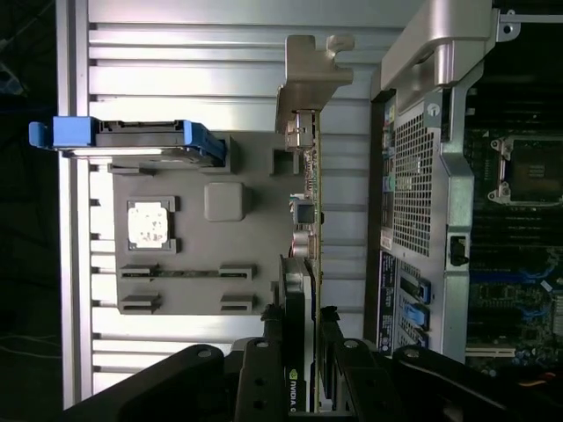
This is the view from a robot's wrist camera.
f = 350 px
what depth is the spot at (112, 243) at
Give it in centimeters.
I'd estimate 40 cm.
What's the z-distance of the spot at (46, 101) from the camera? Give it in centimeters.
It's about 122 cm away.
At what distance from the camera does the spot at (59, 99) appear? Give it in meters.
That's 0.40 m.
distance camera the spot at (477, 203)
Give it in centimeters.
I'd estimate 37 cm.
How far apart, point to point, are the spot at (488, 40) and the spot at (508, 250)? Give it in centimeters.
Just about 25 cm.
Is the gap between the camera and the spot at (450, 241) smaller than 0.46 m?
yes
